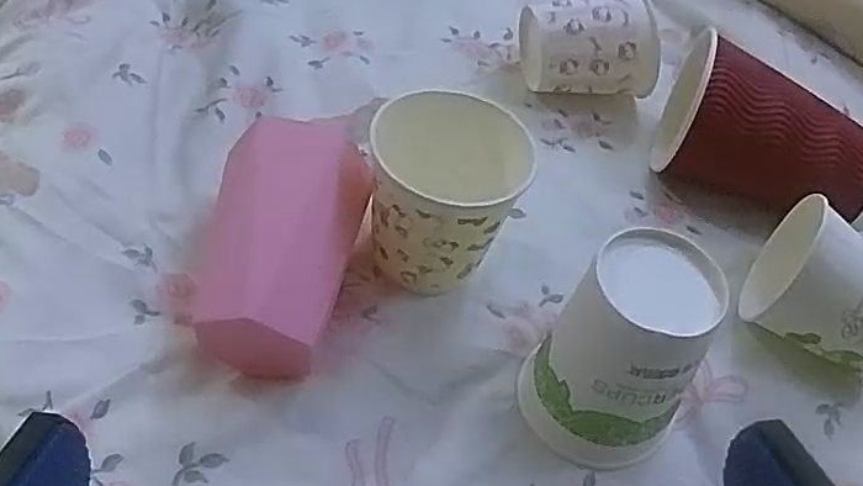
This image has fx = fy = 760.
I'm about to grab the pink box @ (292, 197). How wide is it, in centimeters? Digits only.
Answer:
5.8
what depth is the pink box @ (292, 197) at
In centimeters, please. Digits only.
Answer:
30.0
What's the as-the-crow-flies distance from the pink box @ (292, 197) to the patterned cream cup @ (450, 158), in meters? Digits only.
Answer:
0.066
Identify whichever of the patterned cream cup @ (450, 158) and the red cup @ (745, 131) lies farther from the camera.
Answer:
red cup
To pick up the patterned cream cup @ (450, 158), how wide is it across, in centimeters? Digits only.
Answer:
6.1
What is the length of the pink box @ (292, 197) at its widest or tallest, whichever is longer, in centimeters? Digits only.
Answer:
10.8
